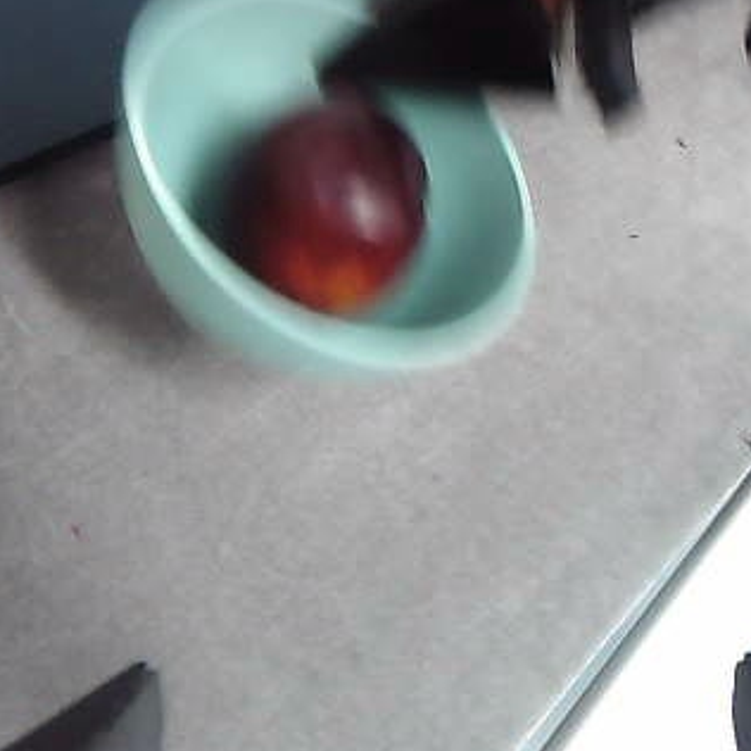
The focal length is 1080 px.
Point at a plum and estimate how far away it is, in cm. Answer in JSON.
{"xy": [333, 207], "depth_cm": 32.2}
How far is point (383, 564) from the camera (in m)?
0.37
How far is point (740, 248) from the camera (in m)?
0.52
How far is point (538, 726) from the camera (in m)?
0.37
